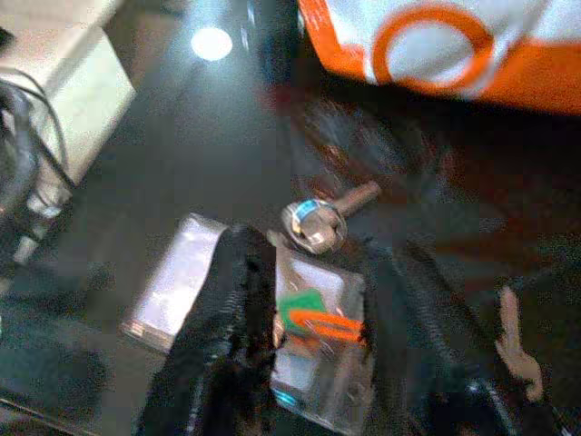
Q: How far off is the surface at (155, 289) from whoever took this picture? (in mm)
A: Approximately 174 millimetres.
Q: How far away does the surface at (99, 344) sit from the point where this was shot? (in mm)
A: Depth: 166 millimetres.
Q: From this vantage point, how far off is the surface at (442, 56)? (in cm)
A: Depth: 16.8 centimetres.
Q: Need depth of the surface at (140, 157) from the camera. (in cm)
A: Roughly 21.1 centimetres.
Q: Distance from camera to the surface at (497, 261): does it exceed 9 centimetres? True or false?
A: True
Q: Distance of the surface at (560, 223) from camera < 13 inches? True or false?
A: True
